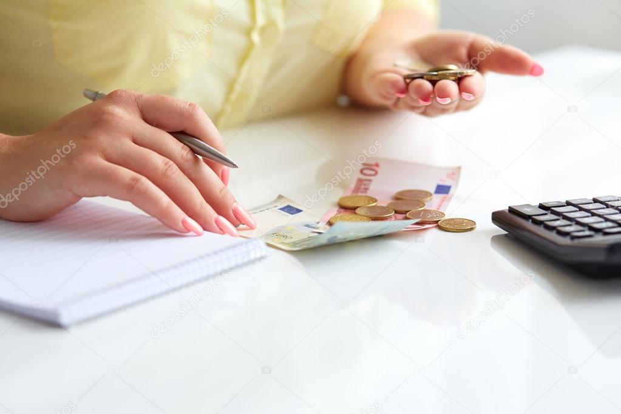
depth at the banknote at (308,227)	56.0 cm
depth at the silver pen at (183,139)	56.6 cm
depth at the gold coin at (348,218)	57.1 cm
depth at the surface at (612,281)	49.1 cm
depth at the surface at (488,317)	46.8 cm
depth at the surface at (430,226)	56.5 cm
